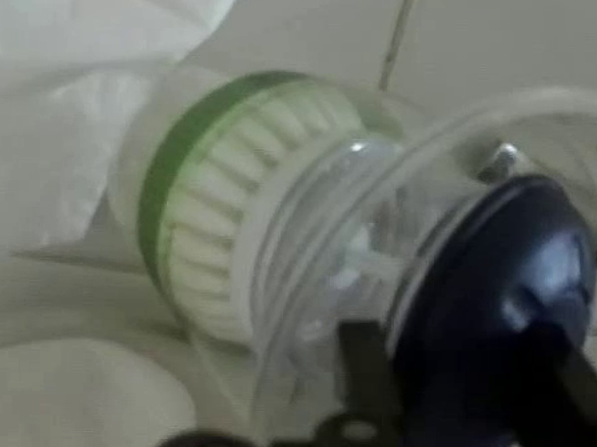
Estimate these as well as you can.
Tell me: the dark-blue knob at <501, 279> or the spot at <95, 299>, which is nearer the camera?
the dark-blue knob at <501, 279>

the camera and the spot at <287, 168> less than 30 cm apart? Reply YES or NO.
YES

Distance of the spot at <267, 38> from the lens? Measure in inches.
9.8 in

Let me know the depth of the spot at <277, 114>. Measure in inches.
8.4 in

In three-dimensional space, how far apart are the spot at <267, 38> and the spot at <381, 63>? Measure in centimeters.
3.1 cm

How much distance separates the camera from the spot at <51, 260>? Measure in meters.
0.259 m

